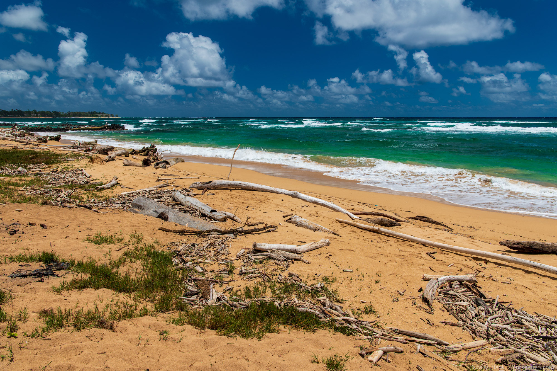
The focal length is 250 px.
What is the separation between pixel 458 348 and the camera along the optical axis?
2.97 meters

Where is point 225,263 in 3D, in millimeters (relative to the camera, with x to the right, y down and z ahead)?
(-899, 1334, 4312)

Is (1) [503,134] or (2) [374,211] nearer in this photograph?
(2) [374,211]

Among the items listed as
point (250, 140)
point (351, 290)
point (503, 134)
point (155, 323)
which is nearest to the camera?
point (155, 323)

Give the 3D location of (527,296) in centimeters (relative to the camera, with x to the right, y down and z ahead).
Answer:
(395, 175, 401)

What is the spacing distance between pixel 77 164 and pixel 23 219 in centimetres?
677

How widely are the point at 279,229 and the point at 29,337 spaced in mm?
4135

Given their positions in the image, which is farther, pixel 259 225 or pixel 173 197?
pixel 173 197

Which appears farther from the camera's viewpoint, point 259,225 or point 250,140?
point 250,140

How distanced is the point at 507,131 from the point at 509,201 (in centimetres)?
4104

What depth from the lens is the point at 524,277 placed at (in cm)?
459

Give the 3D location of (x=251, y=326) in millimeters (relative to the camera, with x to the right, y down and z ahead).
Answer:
(-317, 1645, 2953)

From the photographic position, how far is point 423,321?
341cm

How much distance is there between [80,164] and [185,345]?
11579 millimetres

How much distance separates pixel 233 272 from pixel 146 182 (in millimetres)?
6300

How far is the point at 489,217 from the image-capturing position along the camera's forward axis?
774cm

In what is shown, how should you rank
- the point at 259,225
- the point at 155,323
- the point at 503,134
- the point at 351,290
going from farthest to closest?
the point at 503,134 → the point at 259,225 → the point at 351,290 → the point at 155,323

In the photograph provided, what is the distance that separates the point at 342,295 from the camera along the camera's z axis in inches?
148

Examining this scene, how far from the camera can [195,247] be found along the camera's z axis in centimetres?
477

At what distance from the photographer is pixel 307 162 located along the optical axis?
1714cm

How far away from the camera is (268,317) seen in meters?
3.12

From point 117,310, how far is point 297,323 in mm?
2121

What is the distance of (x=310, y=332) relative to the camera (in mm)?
3014
